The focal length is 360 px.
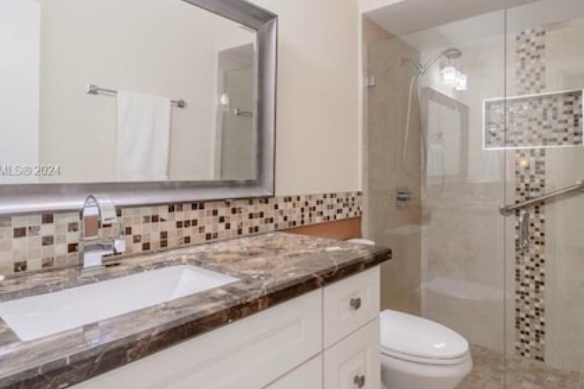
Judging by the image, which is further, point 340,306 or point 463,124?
point 463,124

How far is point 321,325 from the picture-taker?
0.95 metres

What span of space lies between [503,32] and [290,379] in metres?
2.17

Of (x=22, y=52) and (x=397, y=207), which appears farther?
(x=397, y=207)

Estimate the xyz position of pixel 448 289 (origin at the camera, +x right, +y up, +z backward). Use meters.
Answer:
(1.04, -0.62, -2.34)

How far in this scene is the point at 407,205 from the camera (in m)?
2.37

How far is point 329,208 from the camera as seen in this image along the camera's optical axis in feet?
6.20

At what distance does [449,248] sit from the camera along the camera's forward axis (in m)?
2.37

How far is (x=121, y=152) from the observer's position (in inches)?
46.3

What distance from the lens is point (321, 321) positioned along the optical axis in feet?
3.11

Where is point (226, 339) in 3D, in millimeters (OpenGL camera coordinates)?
(-120, -277, -743)

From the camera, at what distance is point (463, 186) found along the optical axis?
7.38 ft

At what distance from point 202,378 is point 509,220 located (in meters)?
2.08

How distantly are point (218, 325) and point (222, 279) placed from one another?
280mm

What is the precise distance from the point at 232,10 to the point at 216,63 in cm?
22

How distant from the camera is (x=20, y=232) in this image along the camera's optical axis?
100cm

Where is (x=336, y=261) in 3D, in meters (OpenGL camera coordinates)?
(0.13, -0.18, -1.02)

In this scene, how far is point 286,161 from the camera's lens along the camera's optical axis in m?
1.65

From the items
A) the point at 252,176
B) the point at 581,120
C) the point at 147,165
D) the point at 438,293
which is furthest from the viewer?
the point at 438,293

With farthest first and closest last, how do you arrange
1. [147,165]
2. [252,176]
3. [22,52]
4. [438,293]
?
[438,293]
[252,176]
[147,165]
[22,52]

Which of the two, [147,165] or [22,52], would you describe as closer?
[22,52]

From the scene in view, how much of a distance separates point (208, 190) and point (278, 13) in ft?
2.79

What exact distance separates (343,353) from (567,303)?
1.82m
